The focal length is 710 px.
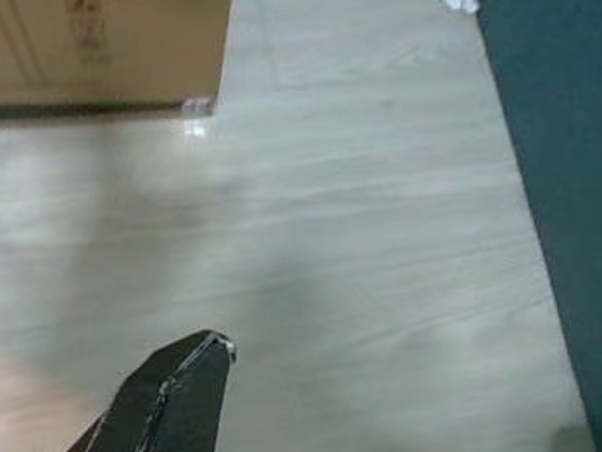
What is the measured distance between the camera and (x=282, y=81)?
2.354 feet

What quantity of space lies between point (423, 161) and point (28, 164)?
36.8 cm

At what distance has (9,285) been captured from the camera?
626 millimetres

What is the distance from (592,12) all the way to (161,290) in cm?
45.3

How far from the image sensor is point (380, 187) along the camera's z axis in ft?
2.27

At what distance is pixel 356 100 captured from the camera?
722mm

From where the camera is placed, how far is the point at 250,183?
0.67m

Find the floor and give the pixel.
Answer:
[288,320]

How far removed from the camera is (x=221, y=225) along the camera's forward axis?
0.66 m

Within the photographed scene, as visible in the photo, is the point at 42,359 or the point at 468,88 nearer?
the point at 42,359

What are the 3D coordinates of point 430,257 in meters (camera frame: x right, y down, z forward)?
(0.127, 0.031, 0.671)

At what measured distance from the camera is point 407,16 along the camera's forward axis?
0.77 metres

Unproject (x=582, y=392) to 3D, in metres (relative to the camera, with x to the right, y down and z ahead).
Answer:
(0.291, 0.172, 0.683)

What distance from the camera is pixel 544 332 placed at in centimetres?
65.8

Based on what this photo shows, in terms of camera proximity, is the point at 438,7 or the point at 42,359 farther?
the point at 438,7

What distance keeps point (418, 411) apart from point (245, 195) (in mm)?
255
